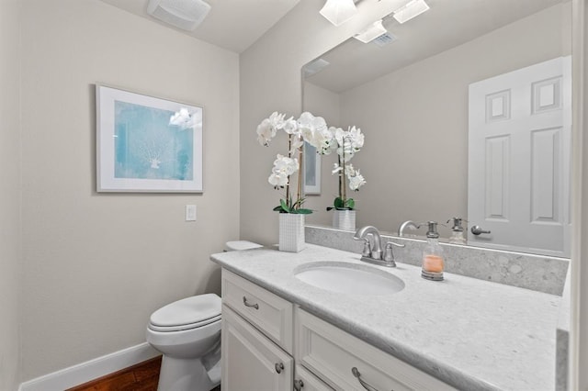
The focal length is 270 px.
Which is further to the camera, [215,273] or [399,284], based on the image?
[215,273]

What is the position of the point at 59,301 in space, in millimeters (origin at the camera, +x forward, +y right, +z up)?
(1550, -1369, -619)

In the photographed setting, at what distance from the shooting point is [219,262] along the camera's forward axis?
123cm

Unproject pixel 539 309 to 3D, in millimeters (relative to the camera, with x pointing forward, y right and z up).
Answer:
(689, 637, -297)

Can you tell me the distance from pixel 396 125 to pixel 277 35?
1194mm

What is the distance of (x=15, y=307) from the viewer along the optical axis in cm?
133

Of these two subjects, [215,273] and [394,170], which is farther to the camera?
[215,273]

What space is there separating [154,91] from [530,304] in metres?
2.23

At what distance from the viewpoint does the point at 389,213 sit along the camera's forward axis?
4.17ft

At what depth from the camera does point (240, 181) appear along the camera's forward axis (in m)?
2.28

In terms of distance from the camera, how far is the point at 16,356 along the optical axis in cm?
135

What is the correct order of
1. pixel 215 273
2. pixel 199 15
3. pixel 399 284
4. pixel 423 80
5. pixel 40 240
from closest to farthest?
pixel 399 284
pixel 423 80
pixel 40 240
pixel 199 15
pixel 215 273

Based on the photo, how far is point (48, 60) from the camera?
150cm

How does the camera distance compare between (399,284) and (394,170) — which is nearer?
(399,284)

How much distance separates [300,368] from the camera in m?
0.81

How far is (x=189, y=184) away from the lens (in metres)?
1.99

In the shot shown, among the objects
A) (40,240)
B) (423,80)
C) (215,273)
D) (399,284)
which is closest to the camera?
(399,284)

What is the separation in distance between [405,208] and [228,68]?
185 cm

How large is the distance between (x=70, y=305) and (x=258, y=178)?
1405mm

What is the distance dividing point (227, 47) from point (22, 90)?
134 centimetres

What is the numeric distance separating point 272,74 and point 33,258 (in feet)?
6.02

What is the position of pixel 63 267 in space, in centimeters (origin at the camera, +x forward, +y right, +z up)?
(156, -135, -42)

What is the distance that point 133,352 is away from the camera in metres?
1.77
